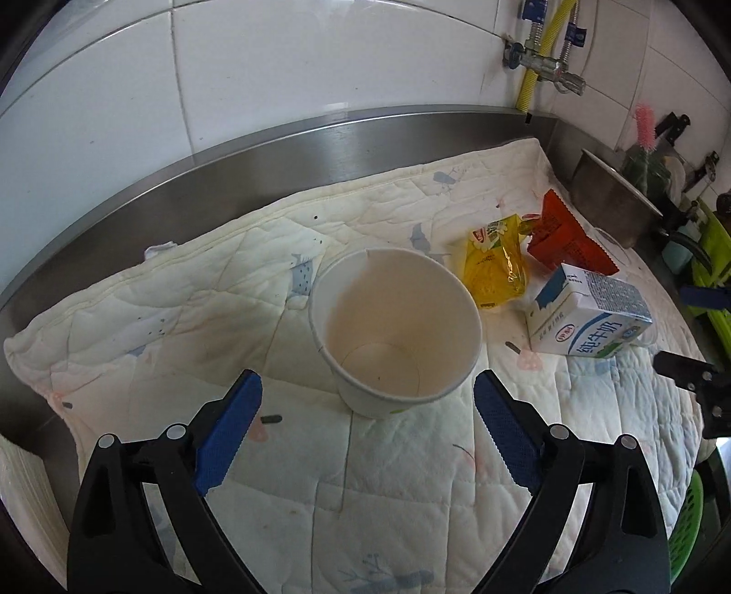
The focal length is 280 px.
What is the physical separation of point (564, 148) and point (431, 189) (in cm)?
43.1

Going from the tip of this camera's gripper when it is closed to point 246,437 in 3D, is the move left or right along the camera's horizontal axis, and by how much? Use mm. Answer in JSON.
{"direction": "left", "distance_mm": 75}

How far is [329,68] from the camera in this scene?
6.23 inches

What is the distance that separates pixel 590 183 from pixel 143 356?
0.581 m

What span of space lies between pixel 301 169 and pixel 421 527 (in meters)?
0.246

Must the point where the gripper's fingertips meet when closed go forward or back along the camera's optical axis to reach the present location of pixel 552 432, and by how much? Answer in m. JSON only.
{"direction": "back", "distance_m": 0.067}

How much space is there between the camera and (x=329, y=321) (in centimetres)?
13.0

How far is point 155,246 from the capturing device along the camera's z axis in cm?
13.2

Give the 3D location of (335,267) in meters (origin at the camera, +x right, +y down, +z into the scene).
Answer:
(-0.015, -0.013, 0.126)

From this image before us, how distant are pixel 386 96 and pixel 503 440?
0.262 m

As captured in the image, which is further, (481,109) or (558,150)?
(558,150)

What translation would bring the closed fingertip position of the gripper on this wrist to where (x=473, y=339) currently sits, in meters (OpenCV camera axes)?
(0.044, -0.016, -0.020)

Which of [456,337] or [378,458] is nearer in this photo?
[456,337]

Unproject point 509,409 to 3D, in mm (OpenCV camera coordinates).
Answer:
(47, 38, 79)

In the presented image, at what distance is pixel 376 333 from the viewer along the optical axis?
0.182 meters

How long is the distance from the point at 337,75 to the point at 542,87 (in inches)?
17.49

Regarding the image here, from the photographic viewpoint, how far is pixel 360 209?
0.237 metres

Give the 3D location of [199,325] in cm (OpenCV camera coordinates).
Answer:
(-12.4, 2.2, 18.0)

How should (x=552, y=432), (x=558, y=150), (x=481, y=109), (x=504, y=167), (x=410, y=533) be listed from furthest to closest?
(x=558, y=150) > (x=504, y=167) > (x=481, y=109) > (x=410, y=533) > (x=552, y=432)

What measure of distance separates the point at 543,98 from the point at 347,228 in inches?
19.49

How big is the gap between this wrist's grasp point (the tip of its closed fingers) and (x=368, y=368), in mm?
55

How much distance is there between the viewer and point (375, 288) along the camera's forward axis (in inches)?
5.67

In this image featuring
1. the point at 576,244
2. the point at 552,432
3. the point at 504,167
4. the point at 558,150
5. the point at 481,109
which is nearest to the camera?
the point at 552,432

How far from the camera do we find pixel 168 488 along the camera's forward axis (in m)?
0.042

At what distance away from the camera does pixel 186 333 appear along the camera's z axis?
175 millimetres

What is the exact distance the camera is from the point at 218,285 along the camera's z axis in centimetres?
17.6

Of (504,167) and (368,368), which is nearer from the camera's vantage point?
(368,368)
